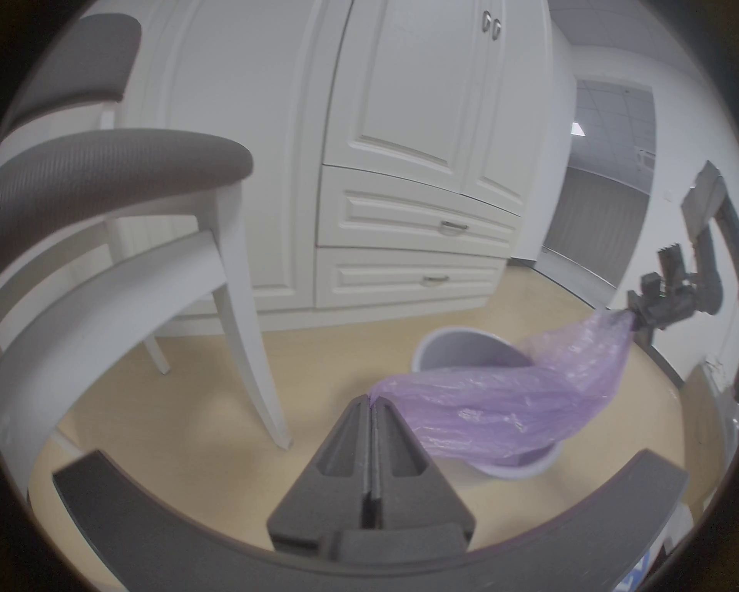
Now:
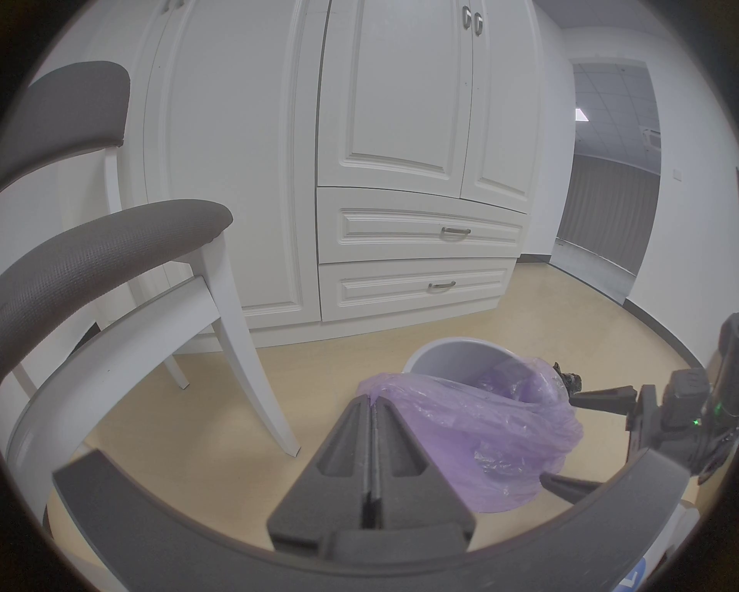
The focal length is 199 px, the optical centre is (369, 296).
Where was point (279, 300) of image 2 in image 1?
[272, 282]
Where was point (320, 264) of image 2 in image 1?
[318, 246]
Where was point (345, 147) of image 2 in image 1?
[355, 128]
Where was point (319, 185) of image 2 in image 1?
[325, 164]
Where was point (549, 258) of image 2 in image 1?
[533, 264]
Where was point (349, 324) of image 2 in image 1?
[341, 312]
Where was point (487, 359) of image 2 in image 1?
[486, 348]
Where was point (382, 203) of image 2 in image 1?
[386, 190]
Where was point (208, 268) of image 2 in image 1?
[220, 220]
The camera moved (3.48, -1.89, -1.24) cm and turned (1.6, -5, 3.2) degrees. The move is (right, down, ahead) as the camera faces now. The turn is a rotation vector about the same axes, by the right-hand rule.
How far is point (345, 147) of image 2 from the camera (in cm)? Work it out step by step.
Match in image 1: (355, 128)
Lens distortion: too large to triangulate
Depth ~ 36.9 cm
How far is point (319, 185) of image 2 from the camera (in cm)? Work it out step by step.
Match in image 1: (325, 164)
Lens distortion: too large to triangulate
Depth ~ 39.5 cm
